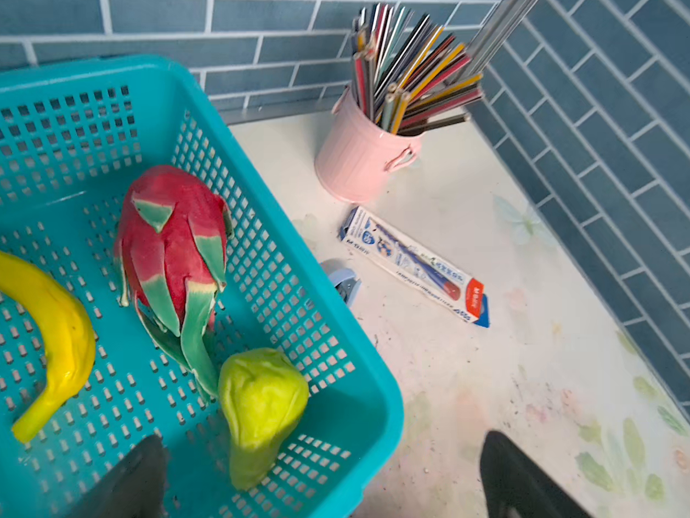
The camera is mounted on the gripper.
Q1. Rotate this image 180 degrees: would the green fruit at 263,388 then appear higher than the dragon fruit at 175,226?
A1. yes

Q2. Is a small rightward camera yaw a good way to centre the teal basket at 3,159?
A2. no

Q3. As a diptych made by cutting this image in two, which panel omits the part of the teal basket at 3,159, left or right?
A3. right

